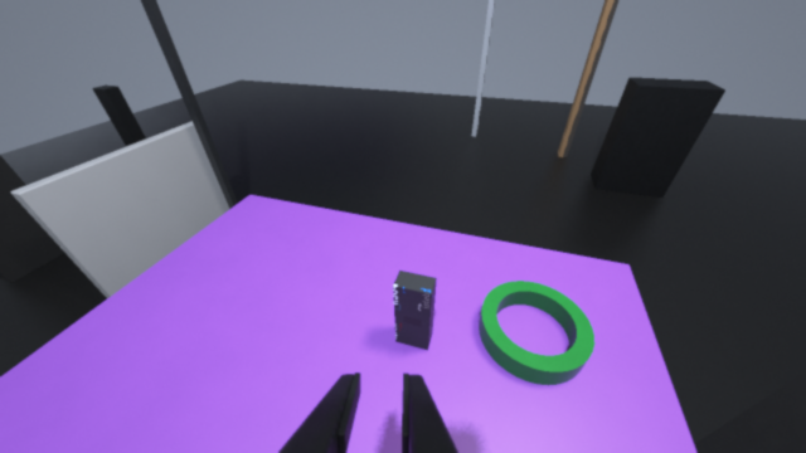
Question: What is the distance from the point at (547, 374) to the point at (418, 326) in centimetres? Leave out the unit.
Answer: 11.9

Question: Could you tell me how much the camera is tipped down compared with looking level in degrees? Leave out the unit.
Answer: 37

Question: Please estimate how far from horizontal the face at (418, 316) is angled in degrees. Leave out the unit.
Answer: 90

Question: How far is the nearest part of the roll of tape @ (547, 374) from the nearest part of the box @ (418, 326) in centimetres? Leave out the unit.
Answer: 5.0

